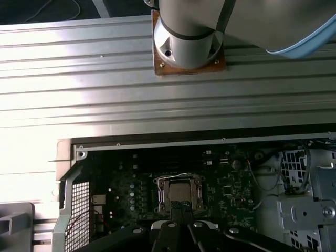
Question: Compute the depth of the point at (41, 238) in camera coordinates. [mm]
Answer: around 414 millimetres

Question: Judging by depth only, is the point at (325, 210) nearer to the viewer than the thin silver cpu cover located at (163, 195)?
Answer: yep

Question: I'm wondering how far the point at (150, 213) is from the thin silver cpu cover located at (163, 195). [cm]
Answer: around 4.2 centimetres

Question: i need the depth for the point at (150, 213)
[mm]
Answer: around 398 millimetres

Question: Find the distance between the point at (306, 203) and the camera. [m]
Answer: around 0.316 metres

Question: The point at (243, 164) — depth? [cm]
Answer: around 41.0 centimetres

